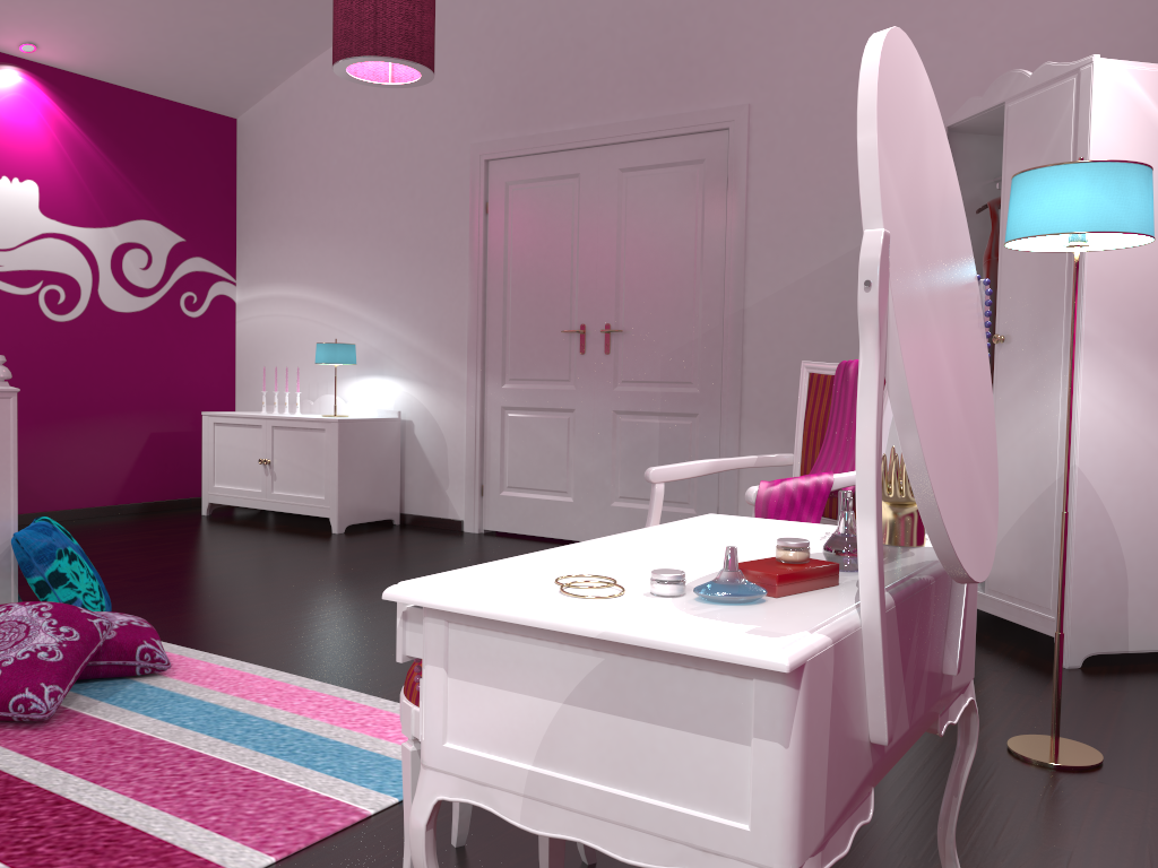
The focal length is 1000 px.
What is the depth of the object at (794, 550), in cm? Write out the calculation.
Endpoints: (776, 550), (809, 550)
Physical size ≈ 4.0 cm
Size in the image = 809 - 776 = 33 px
Distance from the camera = focal length · physical size / size in the image = 1000 · 4.0 / 33 = 121.2 cm
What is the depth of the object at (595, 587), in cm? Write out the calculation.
Endpoints: (560, 587), (624, 588)
Physical size ≈ 7.1 cm
Size in the image = √((624 - 560)² + (588 - 587)²) = 64 px
Distance from the camera = focal length · physical size / size in the image = 1000 · 7.1 / 64 = 110.9 cm
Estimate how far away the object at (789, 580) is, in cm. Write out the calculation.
Endpoints: (741, 571), (839, 571)
Physical size ≈ 11.5 cm
Size in the image = 839 - 741 = 98 px
Distance from the camera = focal length · physical size / size in the image = 1000 · 11.5 / 98 = 117.3 cm
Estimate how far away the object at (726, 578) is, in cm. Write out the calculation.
Endpoints: (727, 546), (762, 598)
Physical size ≈ 6.8 cm
Size in the image = √((762 - 727)² + (598 - 546)²) = 63 px
Distance from the camera = focal length · physical size / size in the image = 1000 · 6.8 / 63 = 107.9 cm
